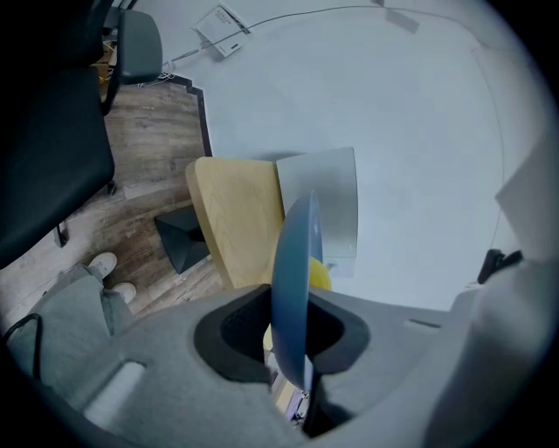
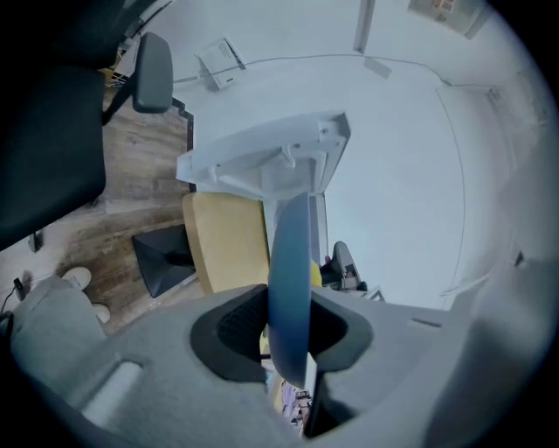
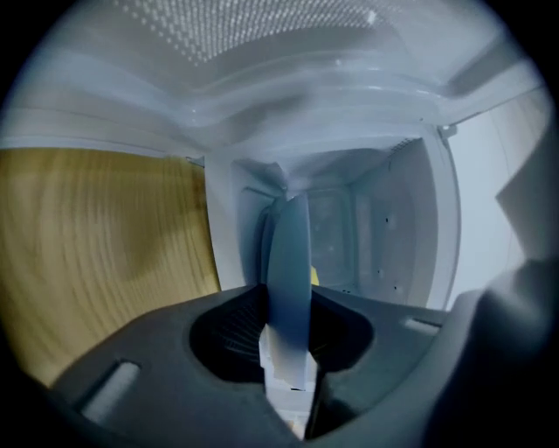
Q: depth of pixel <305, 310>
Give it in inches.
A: 2.7 inches
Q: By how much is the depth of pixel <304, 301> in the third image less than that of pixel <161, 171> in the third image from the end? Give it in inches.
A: 21.8 inches
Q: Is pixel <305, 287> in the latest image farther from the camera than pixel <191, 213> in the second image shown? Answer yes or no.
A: no
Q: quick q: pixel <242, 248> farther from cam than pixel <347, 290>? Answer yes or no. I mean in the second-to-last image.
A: yes
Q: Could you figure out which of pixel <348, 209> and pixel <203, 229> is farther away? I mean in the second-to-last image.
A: pixel <348, 209>
